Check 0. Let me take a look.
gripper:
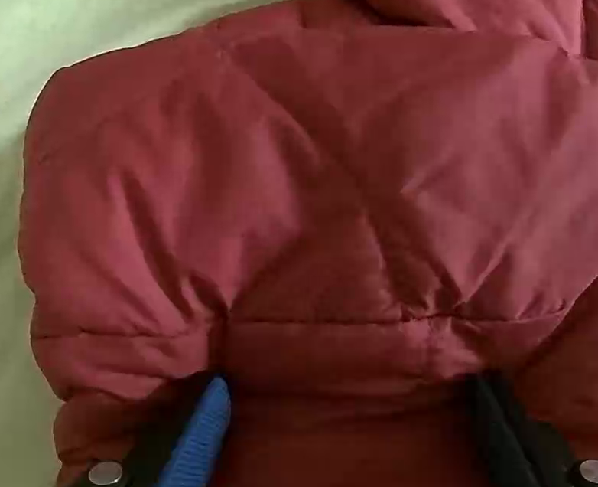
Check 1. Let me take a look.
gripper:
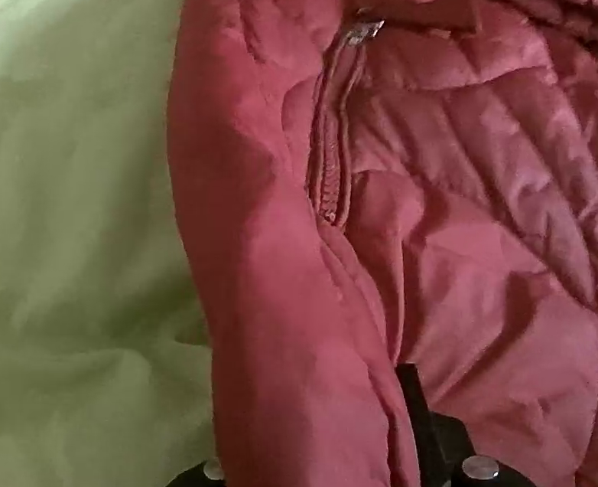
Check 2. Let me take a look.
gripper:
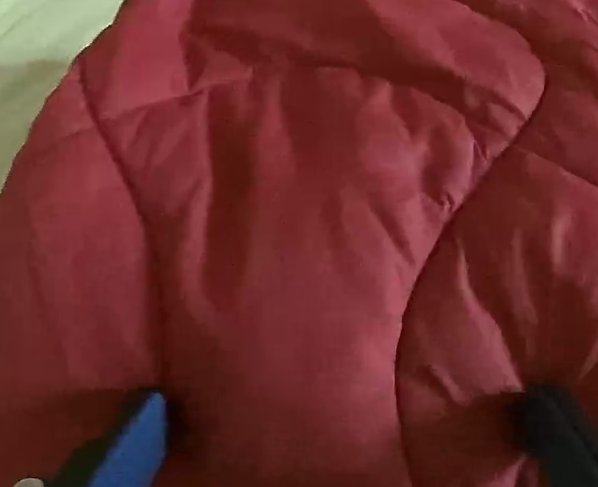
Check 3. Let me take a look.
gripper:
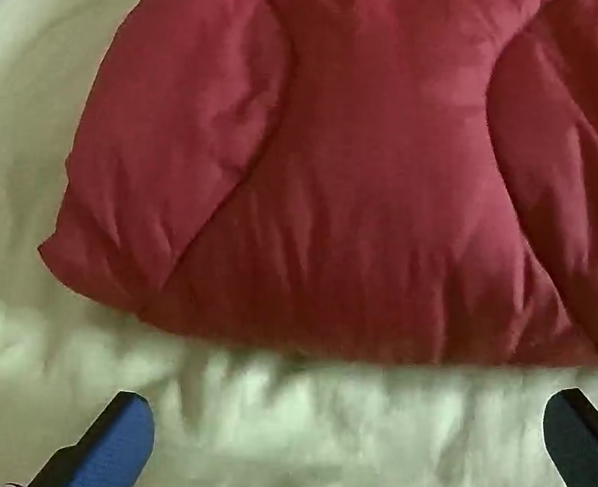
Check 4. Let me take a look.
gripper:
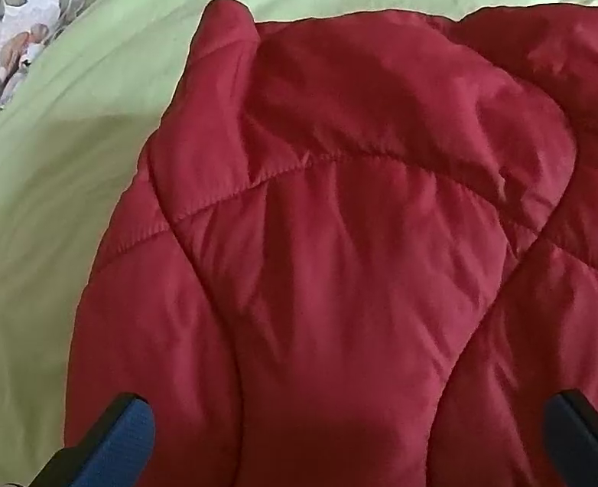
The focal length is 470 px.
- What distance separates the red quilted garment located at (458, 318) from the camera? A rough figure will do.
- Close to 16 centimeters.
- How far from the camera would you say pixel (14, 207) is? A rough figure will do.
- The camera is 37 centimeters from pixel (14, 207).
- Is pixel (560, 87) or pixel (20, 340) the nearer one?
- Looks like pixel (560, 87).
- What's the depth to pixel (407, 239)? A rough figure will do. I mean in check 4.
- Depth: 18 centimeters.
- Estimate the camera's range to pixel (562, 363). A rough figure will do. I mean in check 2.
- 11 centimeters.
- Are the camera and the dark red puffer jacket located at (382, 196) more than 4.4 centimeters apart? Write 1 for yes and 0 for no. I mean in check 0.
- 1
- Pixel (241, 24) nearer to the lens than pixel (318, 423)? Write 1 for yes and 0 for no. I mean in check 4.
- 0
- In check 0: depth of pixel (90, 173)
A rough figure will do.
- The camera is 12 centimeters from pixel (90, 173).
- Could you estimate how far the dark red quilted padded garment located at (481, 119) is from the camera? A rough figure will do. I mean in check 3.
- Maybe 14 centimeters.
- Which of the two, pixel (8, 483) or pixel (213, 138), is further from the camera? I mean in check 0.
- Pixel (8, 483) is more distant.
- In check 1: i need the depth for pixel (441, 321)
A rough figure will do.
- I'd estimate 18 centimeters.
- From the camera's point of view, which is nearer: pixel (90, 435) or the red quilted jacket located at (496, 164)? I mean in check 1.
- Pixel (90, 435) is nearer the lens.
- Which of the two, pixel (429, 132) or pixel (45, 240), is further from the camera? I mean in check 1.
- Probably pixel (429, 132).
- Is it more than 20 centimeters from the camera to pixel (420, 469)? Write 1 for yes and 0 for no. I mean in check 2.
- 0
